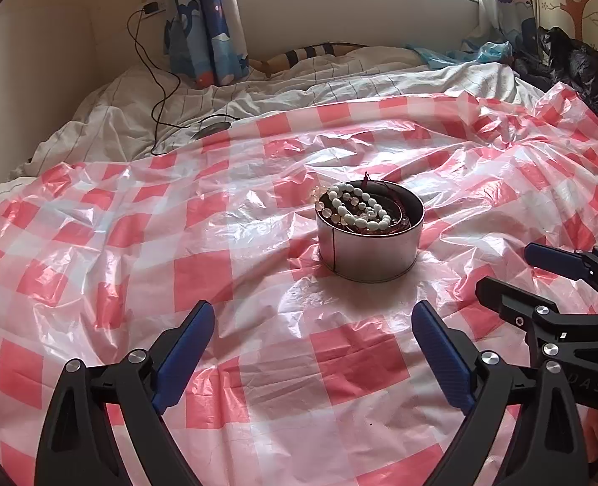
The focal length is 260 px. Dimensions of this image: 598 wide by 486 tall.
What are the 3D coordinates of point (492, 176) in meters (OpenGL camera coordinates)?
(0.253, 0.085, -0.262)

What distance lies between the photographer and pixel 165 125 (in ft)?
1.868

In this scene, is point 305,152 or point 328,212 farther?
point 305,152

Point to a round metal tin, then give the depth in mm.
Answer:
(370, 253), 196 mm

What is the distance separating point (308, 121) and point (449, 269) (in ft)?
1.180

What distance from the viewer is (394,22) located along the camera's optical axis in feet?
2.390

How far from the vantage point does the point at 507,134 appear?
1.238 ft

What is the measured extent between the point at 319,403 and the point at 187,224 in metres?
0.229

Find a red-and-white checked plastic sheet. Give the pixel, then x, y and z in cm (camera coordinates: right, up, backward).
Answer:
(238, 261), at (-5.5, -1.7, -22.9)

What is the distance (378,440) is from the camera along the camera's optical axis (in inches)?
4.95

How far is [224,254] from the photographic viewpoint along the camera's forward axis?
23.4 cm

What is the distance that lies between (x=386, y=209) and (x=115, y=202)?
1.347ft

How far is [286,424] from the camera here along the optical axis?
5.61 inches

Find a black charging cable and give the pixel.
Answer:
[162, 82]

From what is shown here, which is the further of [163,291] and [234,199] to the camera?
[234,199]

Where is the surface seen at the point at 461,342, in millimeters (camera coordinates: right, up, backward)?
(54, -34, -70)

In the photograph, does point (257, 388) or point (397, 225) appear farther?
point (397, 225)

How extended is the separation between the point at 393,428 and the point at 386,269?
4.95 inches

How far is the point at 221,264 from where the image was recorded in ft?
0.742

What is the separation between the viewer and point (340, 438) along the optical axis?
13.1 centimetres

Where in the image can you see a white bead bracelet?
(357, 211)

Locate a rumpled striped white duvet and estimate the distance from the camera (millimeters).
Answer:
(271, 93), 641 millimeters
